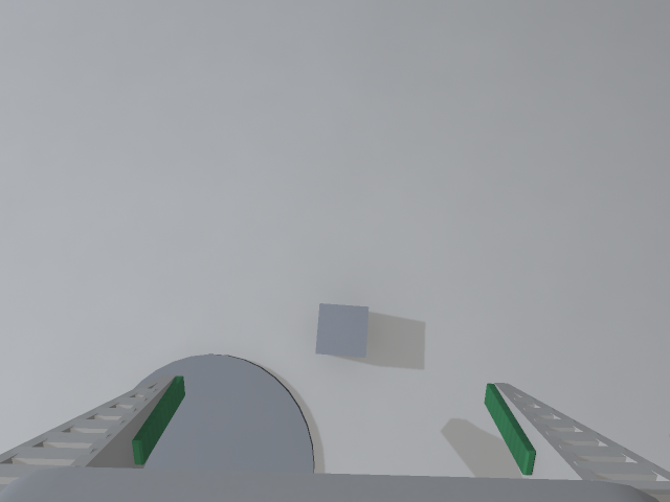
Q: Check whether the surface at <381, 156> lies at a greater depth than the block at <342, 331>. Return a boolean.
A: True
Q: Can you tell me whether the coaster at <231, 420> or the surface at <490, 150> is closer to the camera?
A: The coaster at <231, 420>.
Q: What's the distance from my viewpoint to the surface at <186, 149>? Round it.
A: 23 cm.
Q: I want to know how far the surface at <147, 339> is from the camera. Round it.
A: 21 cm.
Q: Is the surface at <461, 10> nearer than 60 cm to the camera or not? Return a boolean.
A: True
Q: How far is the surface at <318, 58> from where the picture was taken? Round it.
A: 24 cm.
